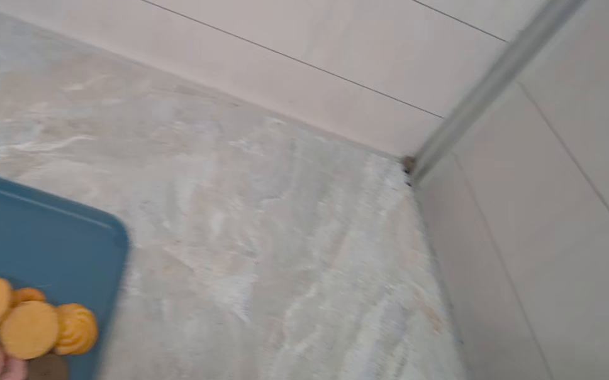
Measured from the camera, pixel (x=511, y=99) is 56.7 centimeters away.
The distance between the lens and pixel (x=403, y=252) is 59.3 centimeters.
The actual distance between pixel (x=223, y=292) and pixel (x=403, y=252) is close to 27.4 centimeters.
The picture puts pixel (x=581, y=319) at a depth of 44.2 centimeters.
Pixel (x=517, y=70) appears at a camera distance of 57.2 centimeters.
The distance between the lens and pixel (x=411, y=280) is 56.3 centimeters.
By my estimate, pixel (x=525, y=235) is 51.1 centimeters from the camera.
